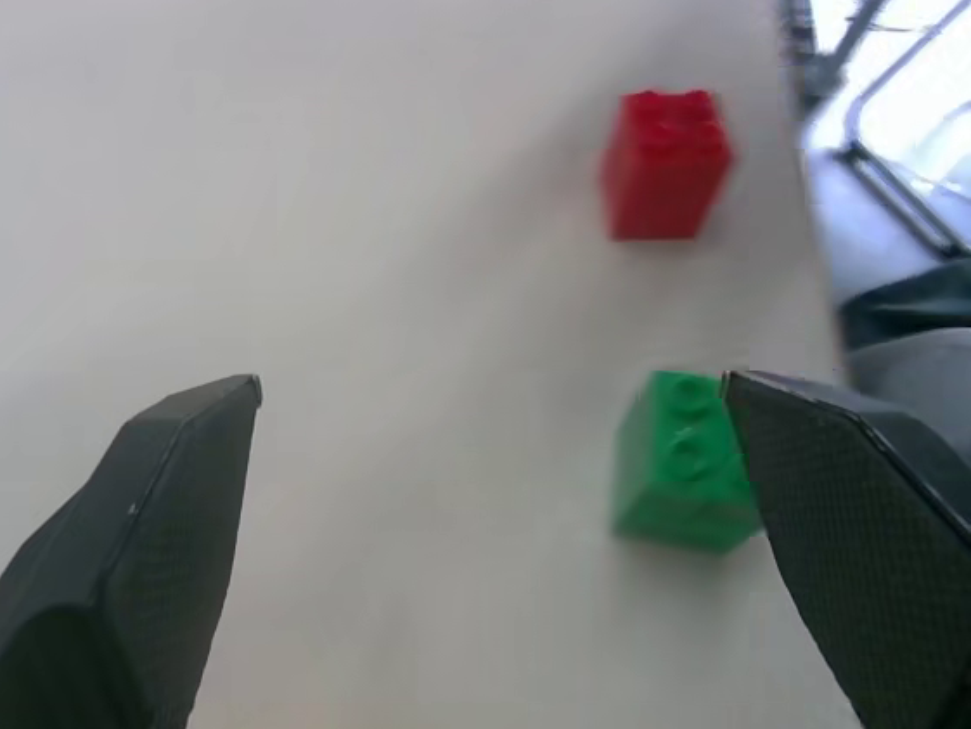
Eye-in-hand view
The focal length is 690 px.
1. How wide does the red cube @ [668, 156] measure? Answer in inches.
1.6in, roughly.
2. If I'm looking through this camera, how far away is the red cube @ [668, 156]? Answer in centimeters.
That's 20.0cm.
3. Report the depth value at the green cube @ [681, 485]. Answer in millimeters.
About 145mm from the camera.
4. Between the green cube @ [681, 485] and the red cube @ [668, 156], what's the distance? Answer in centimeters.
~10.3cm
